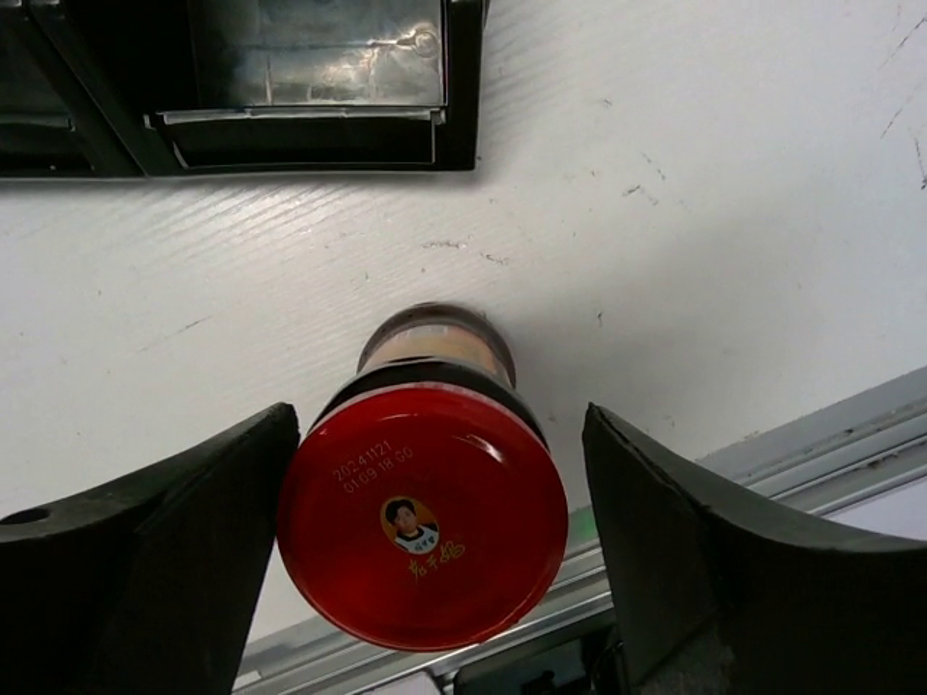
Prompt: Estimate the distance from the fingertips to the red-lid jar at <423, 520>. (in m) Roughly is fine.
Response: 0.03 m in a straight line.

